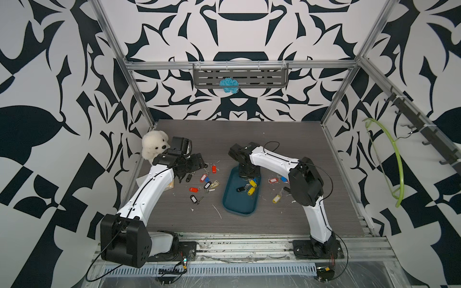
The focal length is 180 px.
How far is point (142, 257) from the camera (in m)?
0.426
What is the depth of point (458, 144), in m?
0.547
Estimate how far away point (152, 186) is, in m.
0.492
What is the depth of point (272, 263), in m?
0.730
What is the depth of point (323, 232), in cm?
62.5
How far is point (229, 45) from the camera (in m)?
0.883
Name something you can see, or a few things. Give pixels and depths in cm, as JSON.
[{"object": "yellow white tag key", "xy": [277, 198], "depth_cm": 89.7}, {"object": "teal scrunchie", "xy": [227, 81], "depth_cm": 92.3}, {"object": "black hook rail", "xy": [452, 157], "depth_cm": 51.2}, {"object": "green hoop", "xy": [399, 193], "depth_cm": 65.2}]
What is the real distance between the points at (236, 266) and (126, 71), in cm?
105.6
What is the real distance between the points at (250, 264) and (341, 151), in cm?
82.1
